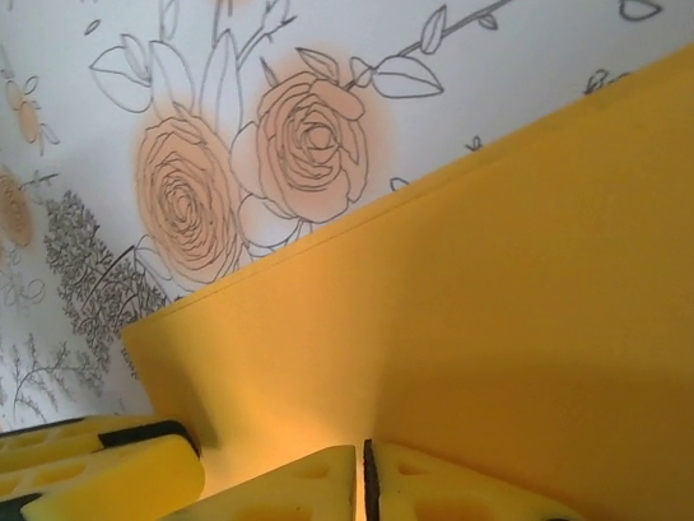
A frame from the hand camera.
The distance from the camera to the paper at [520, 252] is 3 in.
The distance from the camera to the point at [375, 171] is 3 in.
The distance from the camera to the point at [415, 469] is 3 in.
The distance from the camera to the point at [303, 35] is 3 in.
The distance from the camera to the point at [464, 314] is 3 in.
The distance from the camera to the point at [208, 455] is 5 in.
